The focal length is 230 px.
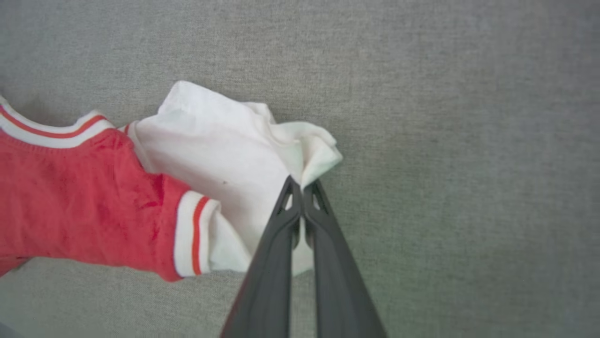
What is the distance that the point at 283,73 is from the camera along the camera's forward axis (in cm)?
13.9

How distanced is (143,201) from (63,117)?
0.468 feet

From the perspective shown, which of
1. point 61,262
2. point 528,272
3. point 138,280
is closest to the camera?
point 528,272

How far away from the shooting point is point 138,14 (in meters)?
0.171

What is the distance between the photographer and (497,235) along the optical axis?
111 mm

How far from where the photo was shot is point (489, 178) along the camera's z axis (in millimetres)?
113

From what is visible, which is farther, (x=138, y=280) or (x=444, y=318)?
(x=138, y=280)

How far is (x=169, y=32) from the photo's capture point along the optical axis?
161 millimetres

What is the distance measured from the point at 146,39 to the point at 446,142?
0.213 m

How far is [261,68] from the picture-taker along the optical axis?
0.142 m

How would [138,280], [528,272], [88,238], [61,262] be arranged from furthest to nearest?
[61,262] → [138,280] → [88,238] → [528,272]

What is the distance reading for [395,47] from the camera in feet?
0.419

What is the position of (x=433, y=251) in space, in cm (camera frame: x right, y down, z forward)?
(7.0, 4.4, 11.7)

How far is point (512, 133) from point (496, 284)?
7.7cm

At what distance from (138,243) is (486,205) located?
0.603 feet

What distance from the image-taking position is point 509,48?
0.116m

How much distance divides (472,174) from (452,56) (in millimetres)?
64

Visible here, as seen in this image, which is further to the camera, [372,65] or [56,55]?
[56,55]

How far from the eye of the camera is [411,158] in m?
0.121

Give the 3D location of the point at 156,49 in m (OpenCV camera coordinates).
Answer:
(-0.103, -0.085, 0.162)

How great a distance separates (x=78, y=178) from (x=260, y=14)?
15.3 centimetres

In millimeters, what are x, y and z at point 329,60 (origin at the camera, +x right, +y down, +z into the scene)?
(18, -62, 134)
